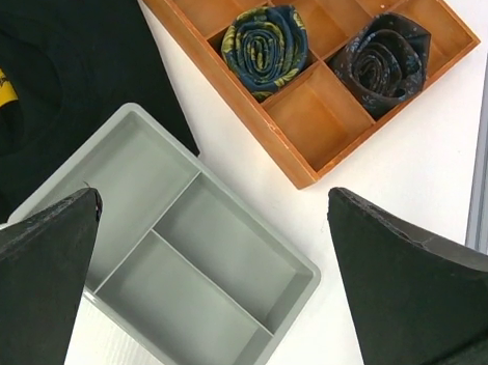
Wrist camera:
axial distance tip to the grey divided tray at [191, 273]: 0.065 m
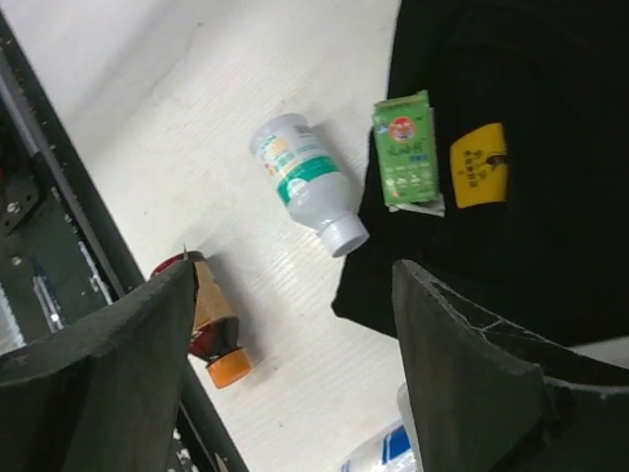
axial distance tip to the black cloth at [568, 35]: 0.170 m
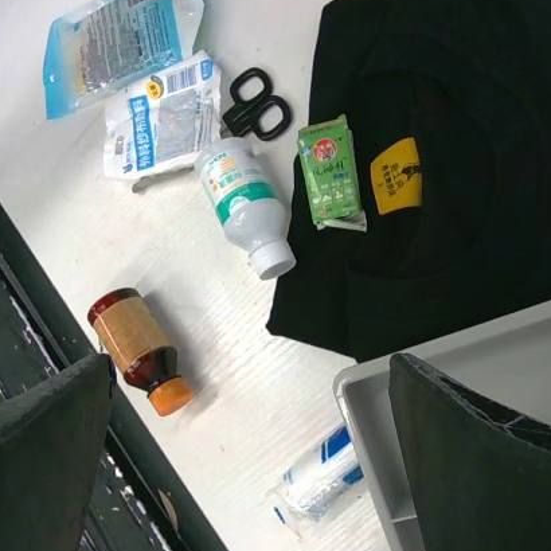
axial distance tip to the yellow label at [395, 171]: 0.185 m
